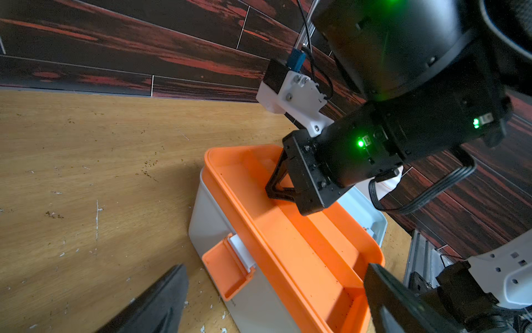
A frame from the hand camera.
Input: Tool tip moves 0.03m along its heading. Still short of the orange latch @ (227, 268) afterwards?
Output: Yep.
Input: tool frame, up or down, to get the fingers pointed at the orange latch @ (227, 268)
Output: Down.
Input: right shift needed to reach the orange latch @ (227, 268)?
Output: Nope.
